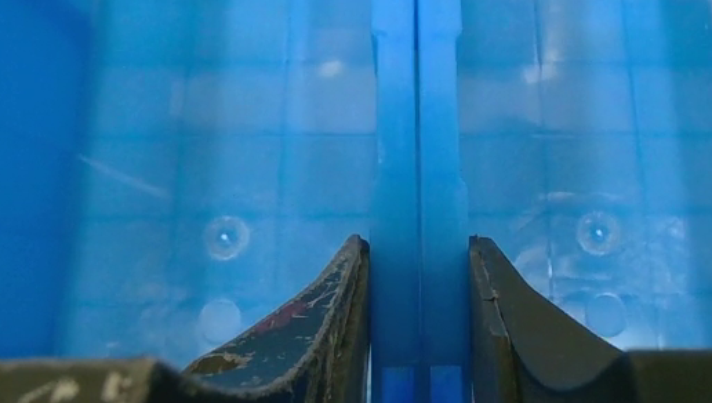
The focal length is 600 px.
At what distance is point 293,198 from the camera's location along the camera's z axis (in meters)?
0.25

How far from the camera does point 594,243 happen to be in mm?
237

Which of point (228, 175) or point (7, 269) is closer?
point (7, 269)

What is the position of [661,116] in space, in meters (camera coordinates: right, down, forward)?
(0.134, -0.037, 0.243)

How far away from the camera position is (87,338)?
0.25 m

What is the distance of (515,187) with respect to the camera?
0.802 feet

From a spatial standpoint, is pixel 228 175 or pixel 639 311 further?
pixel 228 175

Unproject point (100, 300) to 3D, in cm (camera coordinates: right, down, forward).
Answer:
(-9.8, 3.8, 25.0)

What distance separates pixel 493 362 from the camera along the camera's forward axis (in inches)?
3.46

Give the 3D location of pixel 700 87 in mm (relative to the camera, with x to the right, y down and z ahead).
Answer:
(152, -50, 243)

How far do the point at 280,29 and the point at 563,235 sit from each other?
0.15 meters

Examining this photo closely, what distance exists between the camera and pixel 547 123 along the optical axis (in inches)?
9.73

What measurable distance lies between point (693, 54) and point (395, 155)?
0.617ft

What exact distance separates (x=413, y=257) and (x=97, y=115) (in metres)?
0.19

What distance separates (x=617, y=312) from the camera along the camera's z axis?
0.754 ft

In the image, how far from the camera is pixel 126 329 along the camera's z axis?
24.7cm

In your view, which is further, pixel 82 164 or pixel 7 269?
pixel 82 164

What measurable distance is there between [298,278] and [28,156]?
0.344ft

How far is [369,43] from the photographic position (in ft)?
0.84

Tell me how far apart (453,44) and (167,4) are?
173 mm

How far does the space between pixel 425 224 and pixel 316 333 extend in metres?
0.05
